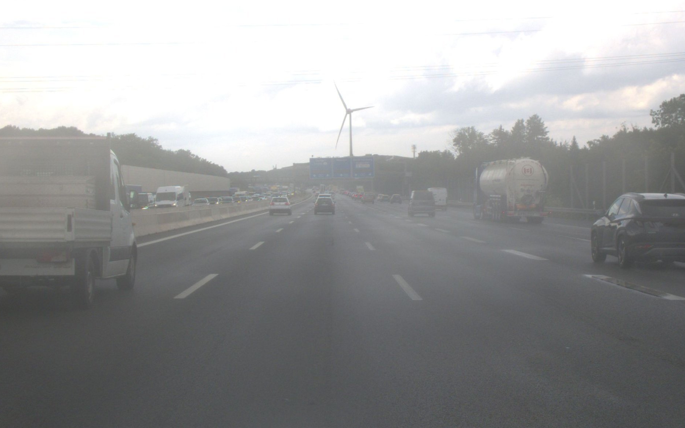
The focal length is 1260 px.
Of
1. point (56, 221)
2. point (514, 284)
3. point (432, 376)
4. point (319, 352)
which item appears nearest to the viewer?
point (432, 376)

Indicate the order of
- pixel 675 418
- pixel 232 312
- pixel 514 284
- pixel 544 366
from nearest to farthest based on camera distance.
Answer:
pixel 675 418
pixel 544 366
pixel 232 312
pixel 514 284

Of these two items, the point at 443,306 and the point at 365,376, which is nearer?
the point at 365,376

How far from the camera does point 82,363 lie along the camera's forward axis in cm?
1141

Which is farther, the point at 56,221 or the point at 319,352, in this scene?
the point at 56,221

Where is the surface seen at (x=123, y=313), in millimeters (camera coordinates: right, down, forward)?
(-2886, 1298, 16579)

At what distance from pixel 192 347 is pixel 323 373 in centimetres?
228

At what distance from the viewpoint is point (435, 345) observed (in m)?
13.2

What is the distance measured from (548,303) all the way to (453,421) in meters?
10.1

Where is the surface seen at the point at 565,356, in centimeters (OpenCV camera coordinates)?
(216, 138, 1222)

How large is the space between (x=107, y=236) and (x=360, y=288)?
5.67 metres

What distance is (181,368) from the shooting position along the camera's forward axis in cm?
1134

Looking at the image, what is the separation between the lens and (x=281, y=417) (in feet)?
28.8

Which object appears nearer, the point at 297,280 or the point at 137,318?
the point at 137,318

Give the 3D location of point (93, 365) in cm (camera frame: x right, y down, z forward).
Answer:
(-229, 138, 1153)

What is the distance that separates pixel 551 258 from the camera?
31841 millimetres

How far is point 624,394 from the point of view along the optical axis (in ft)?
32.2

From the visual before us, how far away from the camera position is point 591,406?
367 inches

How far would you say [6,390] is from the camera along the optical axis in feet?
32.8

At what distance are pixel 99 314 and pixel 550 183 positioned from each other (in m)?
56.9

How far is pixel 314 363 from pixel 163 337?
8.99ft

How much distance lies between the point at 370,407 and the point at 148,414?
1607mm

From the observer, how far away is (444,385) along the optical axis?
1041cm
